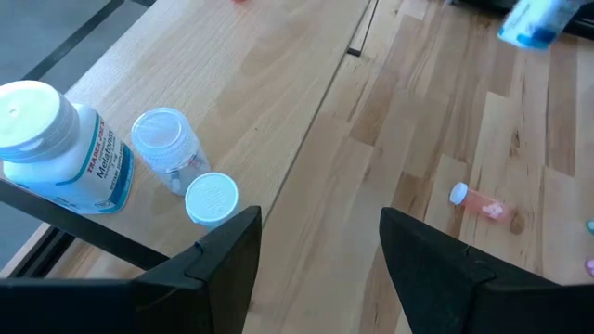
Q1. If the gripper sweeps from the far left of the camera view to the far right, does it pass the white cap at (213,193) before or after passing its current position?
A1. before

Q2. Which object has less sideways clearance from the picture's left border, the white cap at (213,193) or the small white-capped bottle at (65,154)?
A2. the small white-capped bottle

